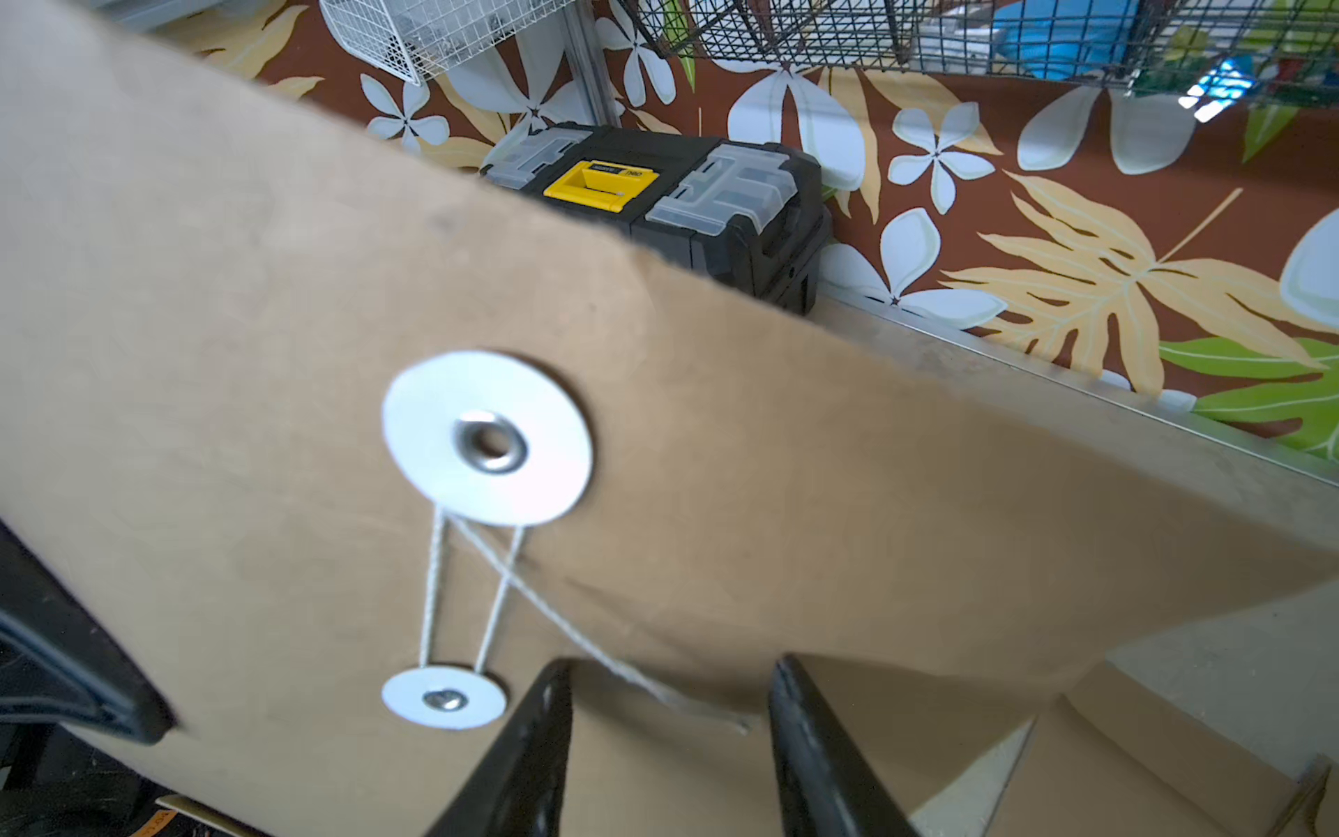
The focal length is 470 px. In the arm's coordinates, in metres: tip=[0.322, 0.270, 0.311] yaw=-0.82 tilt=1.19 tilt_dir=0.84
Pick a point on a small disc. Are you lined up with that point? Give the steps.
Small disc: pixel (439, 695)
Where the gripper would land, going straight down: (669, 685)
Error right in the image ~ -0.045 m
Error up in the image ~ -0.002 m
Image right, in the arm's axes = (cos(yaw), sin(yaw)) = (cos(-0.82), sin(-0.82)) = (0.682, -0.731)
Image up, in the arm's axes = (-sin(yaw), cos(yaw)) = (0.731, 0.682)
Move = error right * image right + error up * image up = -0.045 * (0.682, -0.731) + (-0.002) * (0.731, 0.682) = (-0.032, 0.032) m
Goal = tip + move = (0.322, 0.270) + (-0.032, 0.032) = (0.290, 0.302) m
Length of the move = sqrt((-0.032)**2 + 0.032**2) = 0.045 m
Lined up (within 0.02 m)? 0.045 >= 0.02, so no
